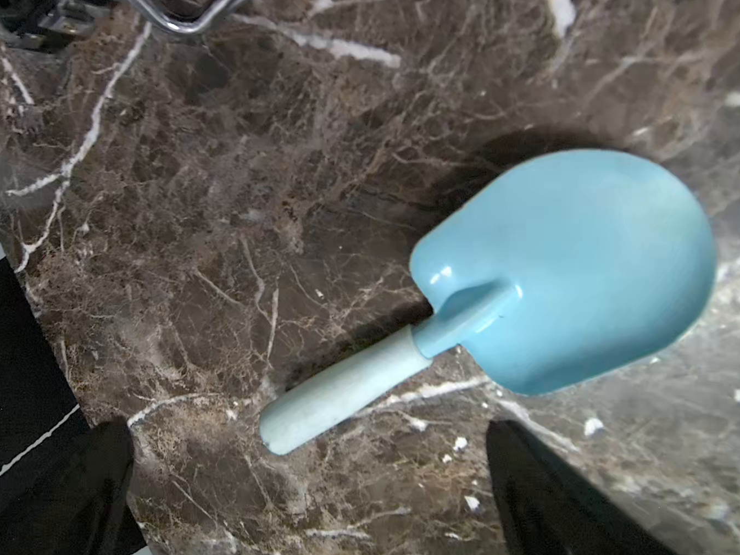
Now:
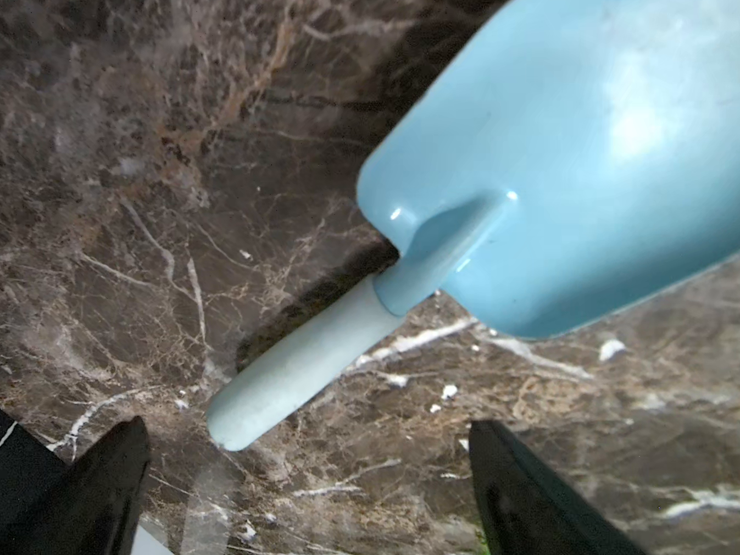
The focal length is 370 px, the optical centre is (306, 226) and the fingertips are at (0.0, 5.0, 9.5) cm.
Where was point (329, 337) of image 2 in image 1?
[372, 365]
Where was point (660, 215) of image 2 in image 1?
[616, 315]
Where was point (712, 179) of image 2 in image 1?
[648, 296]
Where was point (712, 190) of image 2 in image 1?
[649, 304]
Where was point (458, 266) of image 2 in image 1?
[477, 328]
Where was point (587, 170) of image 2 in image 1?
[570, 276]
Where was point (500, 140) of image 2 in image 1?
[511, 244]
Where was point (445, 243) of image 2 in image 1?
[469, 308]
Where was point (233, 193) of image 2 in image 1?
[322, 246]
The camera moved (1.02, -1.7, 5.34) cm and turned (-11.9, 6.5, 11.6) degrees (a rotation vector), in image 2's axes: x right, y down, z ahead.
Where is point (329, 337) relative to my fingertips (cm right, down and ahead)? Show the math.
In image 1: (372, 365)
Lens distortion: small
With the camera's turn undone = (372, 365) rotated by (11.9, -6.5, -11.6) degrees = (345, 271)
Shift in y = 271 - 337 = -66 px
Pixels from centre = 271 - 226 = 45 px
Depth = (focal length · move down - pixels from centre · move ahead) / shift = (370 · (-1.7) - 45 · 5.34) / (-66) = (-629 - 240.3) / (-66) = -869.3 / (-66) = 13.2 cm
Right of the camera ≈ 0.8 cm
Down from the camera ≈ 3.7 cm
From the fingertips = (right, down, depth) - fingertips = (0.8, 3.7, 13.2) - (0.0, 5.0, 9.5) = (0.8, -1.3, 3.7) cm
Would the fingertips close on that exact spot? no
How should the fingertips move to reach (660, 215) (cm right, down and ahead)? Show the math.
In image 1: (616, 315)
Lens distortion: small
With the camera's turn undone = (616, 315) rotated by (11.9, -6.5, -11.6) degrees = (551, 179)
Shift in x = 551 - 660 = -109 px
Pixels from centre = 551 - 306 = 245 px
Depth = (focal length · move right - pixels from centre · move ahead) / shift = (370 · 1.02 - 245 · 5.34) / (-109) = (377.4 - 1308.3) / (-109) = -930.9 / (-109) = 8.5 cm
Right of the camera = (x - centre x) · depth / focal length = (660 - 306) · 8.5 / 370 = 8.1 cm
Down from the camera = (y - centre y) · depth / focal length = (215 - 226) · 8.5 / 370 = -0.3 cm
From the fingertips = (right, down, depth) - fingertips = (8.1, -0.3, 8.5) - (0.0, 5.0, 9.5) = (8.1, -5.3, -1.0) cm
Would the fingertips close on that exact spot? no
